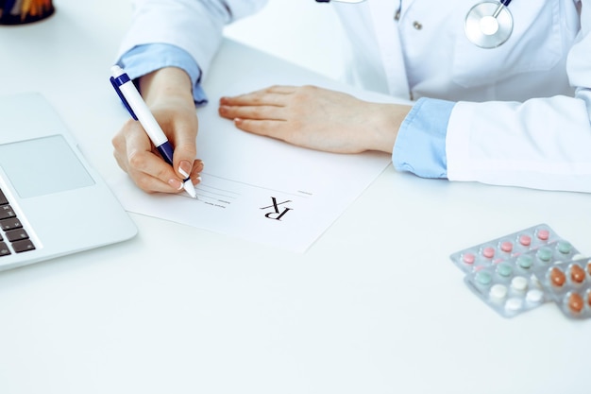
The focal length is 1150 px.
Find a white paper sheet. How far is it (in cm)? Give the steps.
Position in the image: (261, 169)
Edges: (113, 179), (381, 171)
Size in pixels = sqrt((381 - 113)^2 + (179 - 171)^2) = 268 px
Actual size ≈ 24.4 cm
Distance = focal length * actual size / size in pixels = 1150 * 24.4 / 268 = 104.7 cm
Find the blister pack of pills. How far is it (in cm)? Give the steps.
Position in the image: (515, 268)
Edges: (464, 282), (578, 251)
Size in pixels = sqrt((578 - 464)^2 + (282 - 251)^2) = 118 px
Actual size ≈ 9.4 cm
Distance = focal length * actual size / size in pixels = 1150 * 9.4 / 118 = 91.6 cm
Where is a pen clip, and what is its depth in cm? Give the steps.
Position in the image: (123, 97)
Edges: (117, 77), (134, 119)
Size in pixels = sqrt((134 - 117)^2 + (119 - 77)^2) = 45 px
Actual size ≈ 4.1 cm
Distance = focal length * actual size / size in pixels = 1150 * 4.1 / 45 = 104.8 cm
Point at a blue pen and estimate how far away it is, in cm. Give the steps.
Position in the image: (144, 118)
Edges: (111, 67), (195, 197)
Size in pixels = sqrt((195 - 111)^2 + (197 - 67)^2) = 155 px
Actual size ≈ 13.9 cm
Distance = focal length * actual size / size in pixels = 1150 * 13.9 / 155 = 103.1 cm
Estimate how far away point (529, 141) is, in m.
1.026
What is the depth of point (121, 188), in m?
1.053
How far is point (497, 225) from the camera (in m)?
0.983
